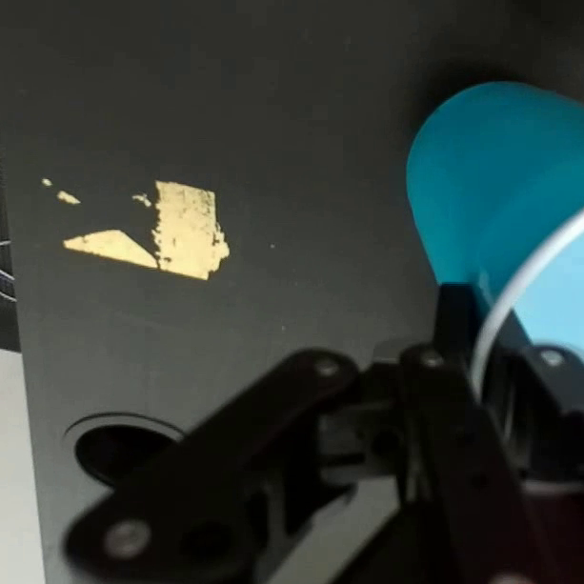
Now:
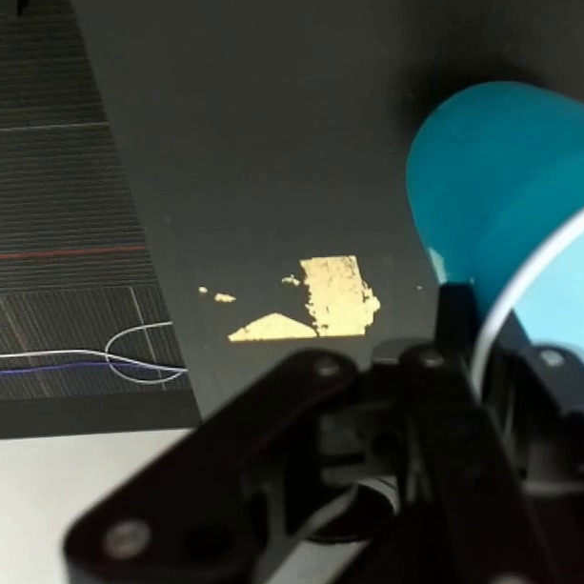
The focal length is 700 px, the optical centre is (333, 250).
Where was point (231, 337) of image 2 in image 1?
[66, 243]
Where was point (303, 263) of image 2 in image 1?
[159, 184]
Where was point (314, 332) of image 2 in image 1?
[155, 262]
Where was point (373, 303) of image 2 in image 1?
[223, 249]
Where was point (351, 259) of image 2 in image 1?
[209, 195]
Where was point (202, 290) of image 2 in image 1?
[46, 182]
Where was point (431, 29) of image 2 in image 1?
out of view
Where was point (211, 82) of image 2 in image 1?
out of view
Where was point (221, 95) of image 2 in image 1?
out of view
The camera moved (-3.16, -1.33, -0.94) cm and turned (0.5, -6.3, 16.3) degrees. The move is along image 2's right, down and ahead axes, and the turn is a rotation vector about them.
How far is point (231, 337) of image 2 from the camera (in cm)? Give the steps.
Same point in image 1: (66, 243)
Lens distortion: small
Without the rotation = (66, 243) rotated by (-0.5, 6.3, -16.3) degrees = (159, 311)
Parallax in x = 159 - 231 = -72 px
Pixels from centre = 159 - 333 = -174 px
Depth = (focal length * move right - pixels from centre * move ahead) / parallax = (700 * (-3.16) - (-174) * (-0.94)) / (-72) = (-2212 - 163.56) / (-72) = -2375.56 / (-72) = 33.0 cm
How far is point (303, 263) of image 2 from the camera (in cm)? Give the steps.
Same point in image 1: (159, 184)
Lens distortion: small
Without the rotation = (159, 184) rotated by (-0.5, 6.3, -16.3) degrees = (228, 231)
Parallax in x = 228 - 303 = -75 px
Pixels from centre = 228 - 333 = -105 px
Depth = (focal length * move right - pixels from centre * move ahead) / parallax = (700 * (-3.16) - (-105) * (-0.94)) / (-75) = (-2212 - 98.7) / (-75) = -2310.7 / (-75) = 30.8 cm
